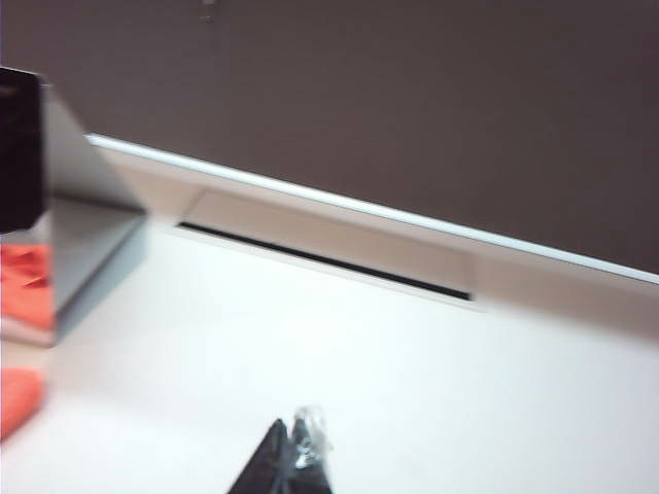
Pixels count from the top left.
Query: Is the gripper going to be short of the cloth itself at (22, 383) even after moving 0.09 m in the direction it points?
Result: Yes.
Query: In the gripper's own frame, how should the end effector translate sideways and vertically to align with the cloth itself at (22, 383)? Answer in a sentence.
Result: Aligning the claw with the cloth itself at (22, 383) in the end effector's frame takes 23.8 cm to the left and 19.9 cm down.
